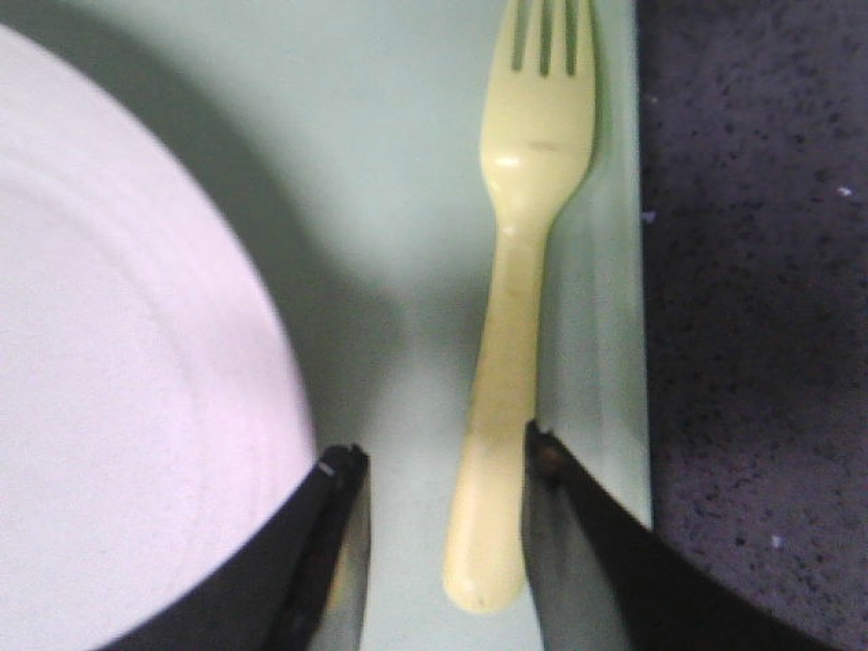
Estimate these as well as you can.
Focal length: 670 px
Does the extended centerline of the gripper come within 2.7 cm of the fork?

No.

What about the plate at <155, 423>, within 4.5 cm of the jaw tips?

No.

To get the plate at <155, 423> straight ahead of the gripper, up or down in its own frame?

Down.

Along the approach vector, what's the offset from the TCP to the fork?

6.3 cm.

